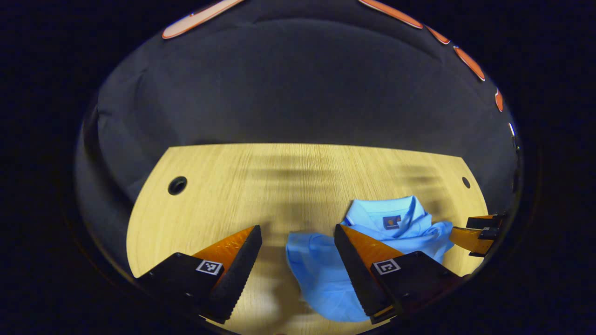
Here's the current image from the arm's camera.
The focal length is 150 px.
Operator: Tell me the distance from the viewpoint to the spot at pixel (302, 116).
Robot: 0.280 m
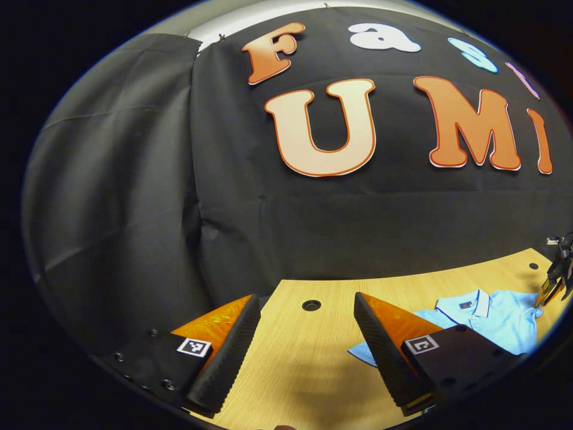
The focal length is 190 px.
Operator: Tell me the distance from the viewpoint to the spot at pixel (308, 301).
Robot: 0.496 m
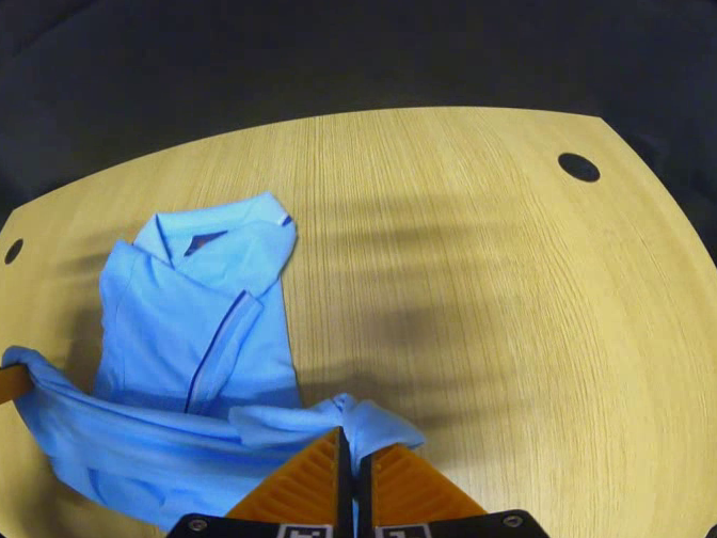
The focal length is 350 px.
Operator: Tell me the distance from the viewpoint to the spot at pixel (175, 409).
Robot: 0.223 m
